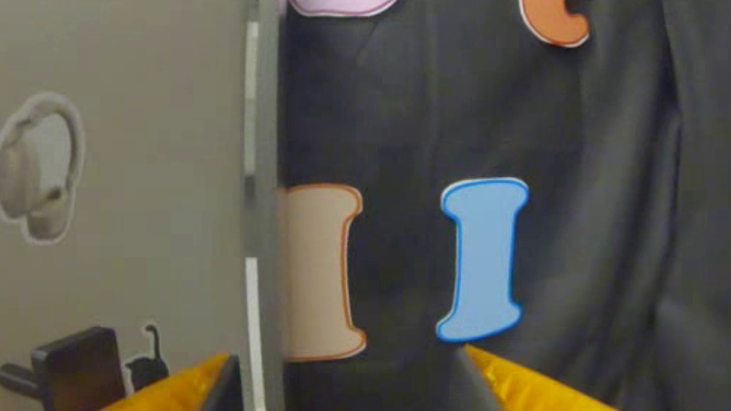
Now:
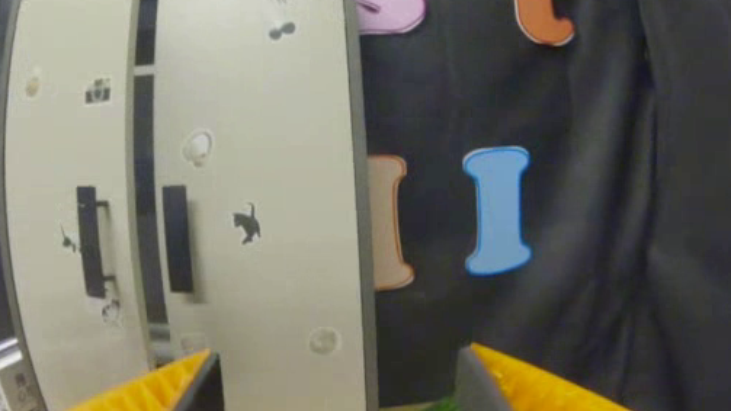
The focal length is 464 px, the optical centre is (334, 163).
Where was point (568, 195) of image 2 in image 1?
[573, 241]
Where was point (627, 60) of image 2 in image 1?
[649, 75]
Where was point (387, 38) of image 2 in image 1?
[346, 23]
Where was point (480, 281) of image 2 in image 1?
[452, 350]
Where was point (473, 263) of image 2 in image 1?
[445, 327]
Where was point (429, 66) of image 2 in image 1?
[404, 67]
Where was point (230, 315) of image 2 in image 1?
out of view
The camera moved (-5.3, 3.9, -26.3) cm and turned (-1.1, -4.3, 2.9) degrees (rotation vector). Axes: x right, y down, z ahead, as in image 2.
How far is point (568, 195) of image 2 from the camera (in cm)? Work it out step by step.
Match in image 1: (573, 241)
Lens distortion: too large to triangulate
Estimated depth ≈ 97.1 cm
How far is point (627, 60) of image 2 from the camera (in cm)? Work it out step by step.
Match in image 1: (649, 75)
Lens distortion: too large to triangulate
Estimated depth ≈ 97.8 cm
